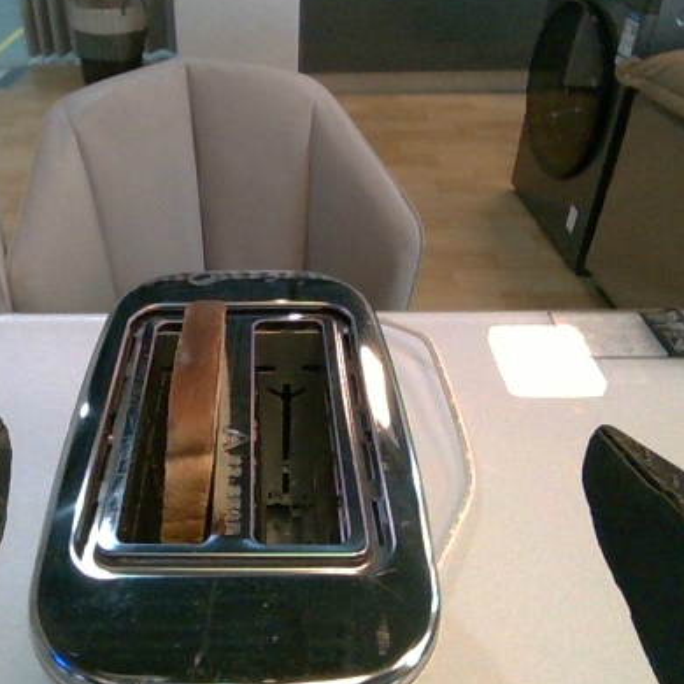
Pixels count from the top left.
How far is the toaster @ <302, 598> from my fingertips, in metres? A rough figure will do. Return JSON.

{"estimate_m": 0.16}

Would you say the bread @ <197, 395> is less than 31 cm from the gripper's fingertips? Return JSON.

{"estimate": true}

